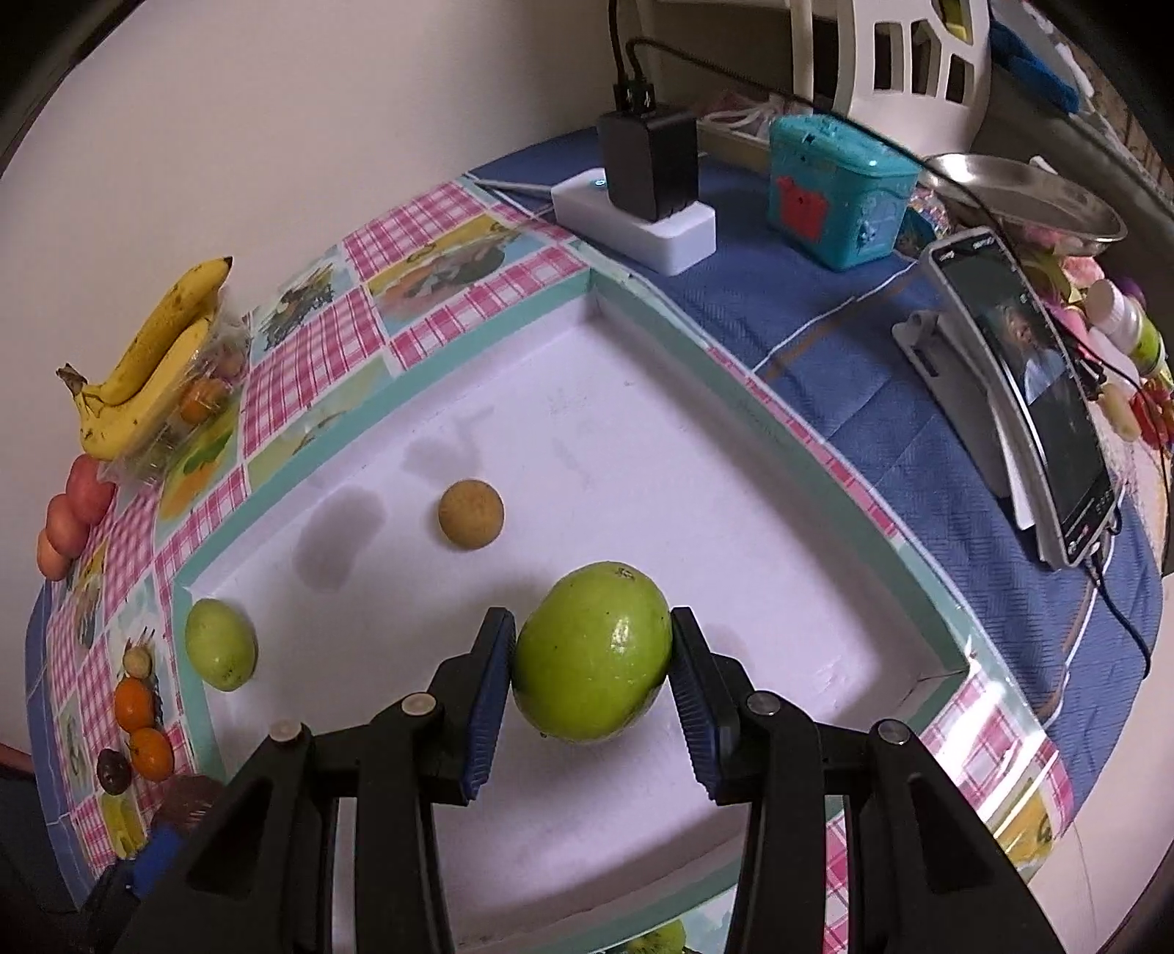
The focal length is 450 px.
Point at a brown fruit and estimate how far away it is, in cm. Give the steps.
Location: (470, 511)
Edges: (471, 479), (471, 549)
Apparent span = 549 - 479 = 70 px
Real span ≈ 2.7 cm
Depth = focal length · real span / apparent span = 450 · 2.7 / 70 = 17.4 cm
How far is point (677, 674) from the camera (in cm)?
10.2
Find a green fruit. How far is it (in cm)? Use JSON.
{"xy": [593, 650], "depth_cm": 9.8}
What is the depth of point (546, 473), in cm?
18.8
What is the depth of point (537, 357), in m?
0.22
